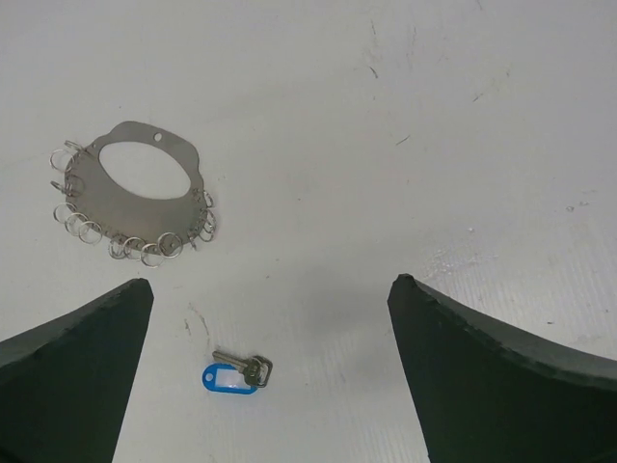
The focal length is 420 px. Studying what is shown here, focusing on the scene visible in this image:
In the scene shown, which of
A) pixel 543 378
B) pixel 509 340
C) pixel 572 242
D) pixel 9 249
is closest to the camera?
pixel 543 378

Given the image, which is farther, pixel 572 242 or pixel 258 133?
pixel 258 133

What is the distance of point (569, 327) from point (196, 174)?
1.066 feet

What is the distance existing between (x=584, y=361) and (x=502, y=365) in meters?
0.017

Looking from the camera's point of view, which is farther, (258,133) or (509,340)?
(258,133)

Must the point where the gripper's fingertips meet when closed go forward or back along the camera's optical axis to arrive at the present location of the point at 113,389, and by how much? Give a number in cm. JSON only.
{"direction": "back", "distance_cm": 3.8}

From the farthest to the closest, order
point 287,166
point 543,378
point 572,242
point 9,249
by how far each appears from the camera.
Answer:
1. point 9,249
2. point 287,166
3. point 572,242
4. point 543,378

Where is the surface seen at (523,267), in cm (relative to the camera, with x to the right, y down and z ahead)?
(15.8, 2.7, 32.2)

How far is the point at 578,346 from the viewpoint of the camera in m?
0.306

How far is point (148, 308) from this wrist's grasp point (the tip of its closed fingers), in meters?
0.045

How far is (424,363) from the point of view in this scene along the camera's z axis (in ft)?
0.396

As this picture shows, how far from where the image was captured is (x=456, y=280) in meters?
0.329

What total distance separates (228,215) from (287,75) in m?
0.141

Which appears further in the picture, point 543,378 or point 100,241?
point 100,241

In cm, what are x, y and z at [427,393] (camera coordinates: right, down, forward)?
(3.3, 4.5, 11.9)

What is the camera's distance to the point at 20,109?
44.4cm

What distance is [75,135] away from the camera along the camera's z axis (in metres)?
0.422

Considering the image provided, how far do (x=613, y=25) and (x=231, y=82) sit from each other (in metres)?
0.313

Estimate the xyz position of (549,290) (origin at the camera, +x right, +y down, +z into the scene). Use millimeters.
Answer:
(174, 43, 316)

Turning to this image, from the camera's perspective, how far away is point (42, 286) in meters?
0.398

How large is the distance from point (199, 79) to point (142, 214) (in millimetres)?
145

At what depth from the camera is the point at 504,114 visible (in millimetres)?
344

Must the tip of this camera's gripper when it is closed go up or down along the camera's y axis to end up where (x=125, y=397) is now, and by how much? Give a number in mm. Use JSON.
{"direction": "down", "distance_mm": 30}

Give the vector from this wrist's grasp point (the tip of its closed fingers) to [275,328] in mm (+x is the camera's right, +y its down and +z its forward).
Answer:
(-14, 62, 199)

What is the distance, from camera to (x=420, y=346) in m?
0.123

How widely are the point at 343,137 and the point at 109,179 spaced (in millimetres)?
236

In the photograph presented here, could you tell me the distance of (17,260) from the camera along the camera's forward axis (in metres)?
0.409
